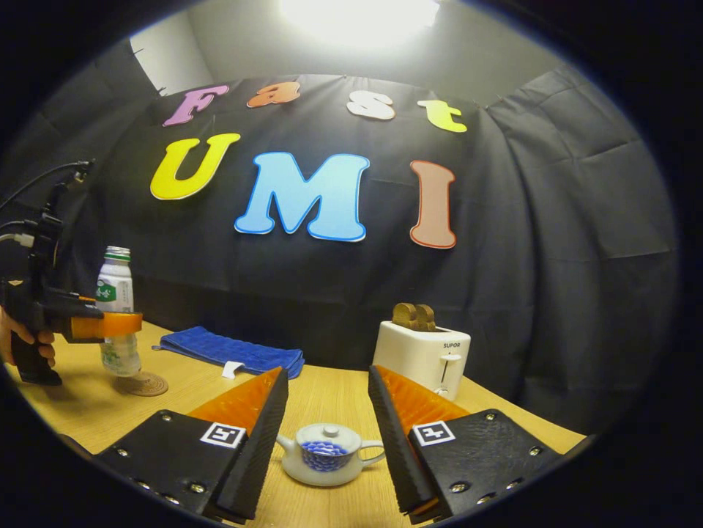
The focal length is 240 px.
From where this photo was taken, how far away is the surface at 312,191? Maybe 23.5in.
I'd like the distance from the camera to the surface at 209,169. Roughly 22.0in from the viewpoint.
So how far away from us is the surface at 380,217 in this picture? I'd estimate 23.9in.
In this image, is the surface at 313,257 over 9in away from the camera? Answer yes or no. Yes
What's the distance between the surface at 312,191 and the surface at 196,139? 20.5in or so.
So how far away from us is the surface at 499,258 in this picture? Close to 24.2in.
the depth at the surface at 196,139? The camera is 22.9in from the surface at 196,139.
